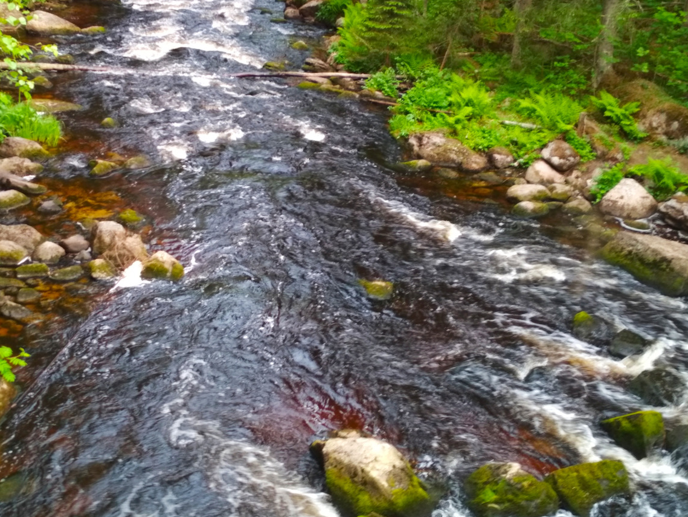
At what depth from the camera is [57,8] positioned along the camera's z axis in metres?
21.4

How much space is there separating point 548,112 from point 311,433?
39.1 ft

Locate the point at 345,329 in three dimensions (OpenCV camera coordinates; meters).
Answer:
(0.01, 1.01, 9.48)

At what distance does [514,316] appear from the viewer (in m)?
10.2

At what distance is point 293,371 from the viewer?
850 centimetres

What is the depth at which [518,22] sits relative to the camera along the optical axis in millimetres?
18654

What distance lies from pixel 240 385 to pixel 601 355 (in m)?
5.15

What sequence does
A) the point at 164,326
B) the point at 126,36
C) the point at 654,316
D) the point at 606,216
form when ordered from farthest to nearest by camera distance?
the point at 126,36 > the point at 606,216 > the point at 654,316 > the point at 164,326

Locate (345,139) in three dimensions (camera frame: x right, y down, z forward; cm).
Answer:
(2, -308, 1626)

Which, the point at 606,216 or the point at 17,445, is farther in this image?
the point at 606,216

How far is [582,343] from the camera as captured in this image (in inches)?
381

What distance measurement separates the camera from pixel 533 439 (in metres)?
7.80

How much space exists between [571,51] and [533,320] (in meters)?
12.0

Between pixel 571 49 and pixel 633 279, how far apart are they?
992 cm

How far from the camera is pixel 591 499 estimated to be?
22.7 feet

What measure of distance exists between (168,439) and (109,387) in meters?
1.16

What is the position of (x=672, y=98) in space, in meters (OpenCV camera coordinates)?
(8.47, -4.16, 16.58)

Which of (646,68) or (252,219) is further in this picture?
(646,68)

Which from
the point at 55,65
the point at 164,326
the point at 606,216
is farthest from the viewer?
the point at 55,65

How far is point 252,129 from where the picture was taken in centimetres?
1586

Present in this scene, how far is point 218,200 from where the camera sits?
12477 mm

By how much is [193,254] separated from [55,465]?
453 centimetres

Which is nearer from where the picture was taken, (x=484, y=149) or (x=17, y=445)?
(x=17, y=445)
